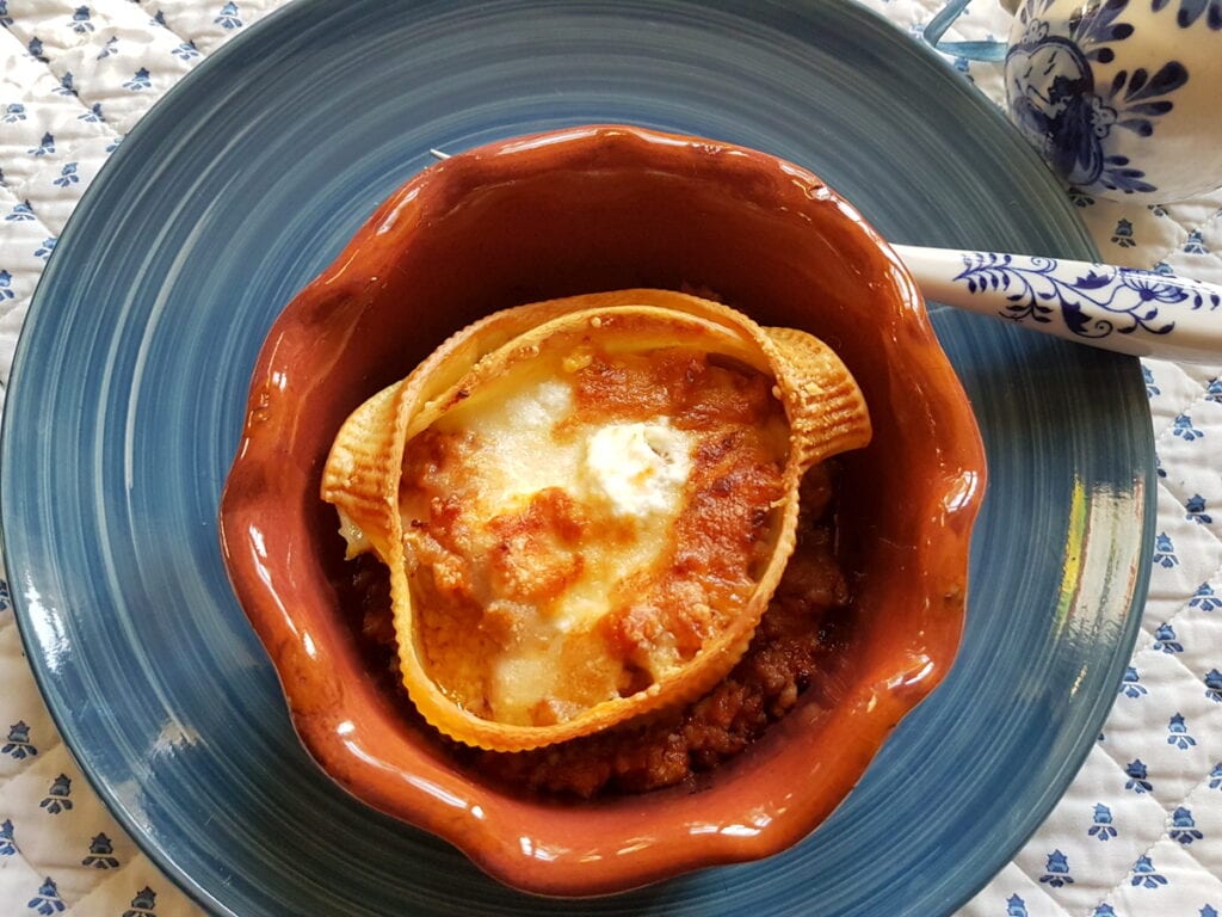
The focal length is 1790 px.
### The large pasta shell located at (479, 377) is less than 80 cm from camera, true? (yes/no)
yes

